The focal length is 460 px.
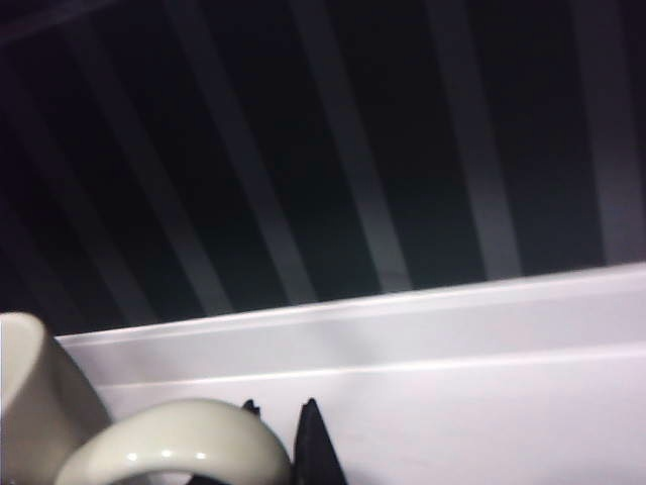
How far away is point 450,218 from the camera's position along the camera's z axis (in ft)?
1.06

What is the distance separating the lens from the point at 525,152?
29.8 centimetres

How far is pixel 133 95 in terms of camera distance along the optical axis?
1.040 ft

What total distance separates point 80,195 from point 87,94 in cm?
7.9

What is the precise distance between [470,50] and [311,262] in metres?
0.18

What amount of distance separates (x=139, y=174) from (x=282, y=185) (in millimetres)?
107

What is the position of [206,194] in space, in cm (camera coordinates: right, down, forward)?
(-9.1, -3.5, 34.1)

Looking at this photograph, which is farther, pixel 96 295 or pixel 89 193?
pixel 96 295

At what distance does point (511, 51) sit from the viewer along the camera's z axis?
0.28 m

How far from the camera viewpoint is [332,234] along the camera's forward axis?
1.116ft

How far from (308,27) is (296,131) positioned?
0.211 feet

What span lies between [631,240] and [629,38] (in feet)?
0.42

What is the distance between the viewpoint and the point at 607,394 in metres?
0.29

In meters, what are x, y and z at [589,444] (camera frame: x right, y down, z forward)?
(0.149, 0.116, 0.262)

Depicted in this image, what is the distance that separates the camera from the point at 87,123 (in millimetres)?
331

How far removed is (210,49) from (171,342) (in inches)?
9.40

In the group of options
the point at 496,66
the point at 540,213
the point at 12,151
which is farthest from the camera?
the point at 12,151

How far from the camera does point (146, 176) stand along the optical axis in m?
0.34

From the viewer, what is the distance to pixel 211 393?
390 mm

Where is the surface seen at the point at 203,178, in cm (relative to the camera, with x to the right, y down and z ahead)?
(-9.2, -4.6, 33.5)

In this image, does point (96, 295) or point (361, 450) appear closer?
point (361, 450)

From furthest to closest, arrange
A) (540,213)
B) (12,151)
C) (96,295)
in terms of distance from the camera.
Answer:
(96,295) → (12,151) → (540,213)

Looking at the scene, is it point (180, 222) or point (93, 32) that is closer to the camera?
point (93, 32)
